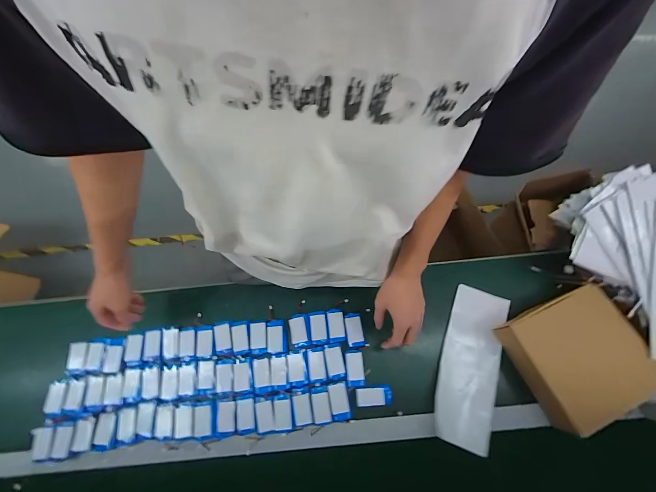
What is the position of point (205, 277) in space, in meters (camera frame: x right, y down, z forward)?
(-0.529, 0.135, 1.315)

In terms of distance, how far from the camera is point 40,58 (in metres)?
0.254

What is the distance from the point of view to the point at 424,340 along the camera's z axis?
638 mm

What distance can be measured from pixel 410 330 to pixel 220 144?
428 mm

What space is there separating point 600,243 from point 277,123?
67.3 cm

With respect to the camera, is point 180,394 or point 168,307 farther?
point 168,307

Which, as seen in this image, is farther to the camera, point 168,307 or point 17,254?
point 17,254

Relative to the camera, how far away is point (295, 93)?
19.7 cm

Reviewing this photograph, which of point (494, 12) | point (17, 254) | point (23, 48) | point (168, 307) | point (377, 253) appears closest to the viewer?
point (494, 12)

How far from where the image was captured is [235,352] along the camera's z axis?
0.618 meters

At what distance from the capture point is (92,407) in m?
0.585

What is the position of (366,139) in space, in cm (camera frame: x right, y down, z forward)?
(3.0, -8.2, 23.4)

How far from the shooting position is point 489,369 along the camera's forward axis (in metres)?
0.607

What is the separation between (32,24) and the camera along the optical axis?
0.201 meters

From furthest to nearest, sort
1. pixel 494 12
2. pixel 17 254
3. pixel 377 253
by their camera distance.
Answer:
1. pixel 17 254
2. pixel 377 253
3. pixel 494 12

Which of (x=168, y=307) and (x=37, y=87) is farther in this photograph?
(x=168, y=307)

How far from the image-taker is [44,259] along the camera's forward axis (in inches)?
58.57

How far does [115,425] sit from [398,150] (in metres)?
0.711

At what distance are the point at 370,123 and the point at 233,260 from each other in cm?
40.1

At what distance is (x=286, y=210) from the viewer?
0.298m

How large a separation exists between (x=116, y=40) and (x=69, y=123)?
161 millimetres

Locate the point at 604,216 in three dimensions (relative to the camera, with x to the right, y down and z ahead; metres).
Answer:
(0.539, -0.058, 0.591)

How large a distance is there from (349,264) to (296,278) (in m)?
0.131
